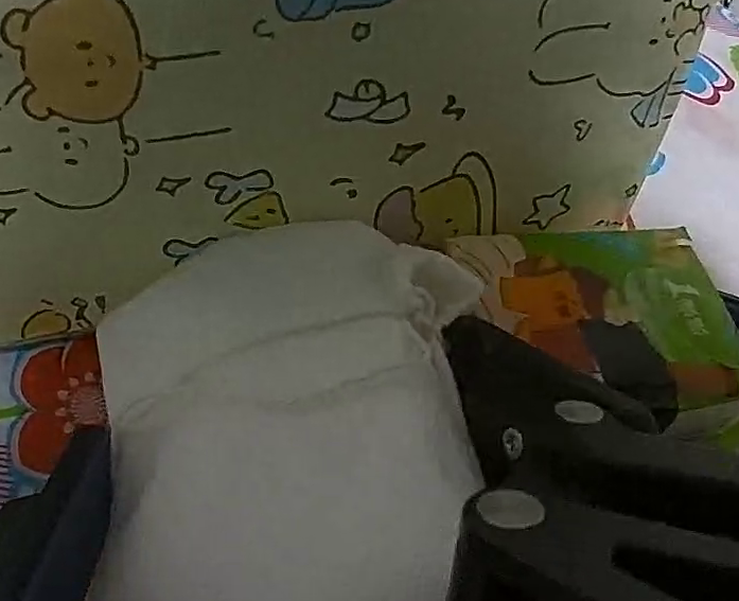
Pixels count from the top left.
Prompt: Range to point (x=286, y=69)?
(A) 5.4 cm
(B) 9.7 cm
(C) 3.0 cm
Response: B

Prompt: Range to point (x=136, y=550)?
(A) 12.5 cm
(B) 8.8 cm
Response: B

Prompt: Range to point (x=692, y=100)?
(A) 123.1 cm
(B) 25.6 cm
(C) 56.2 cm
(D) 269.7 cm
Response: B

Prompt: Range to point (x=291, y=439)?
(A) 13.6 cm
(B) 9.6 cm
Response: B

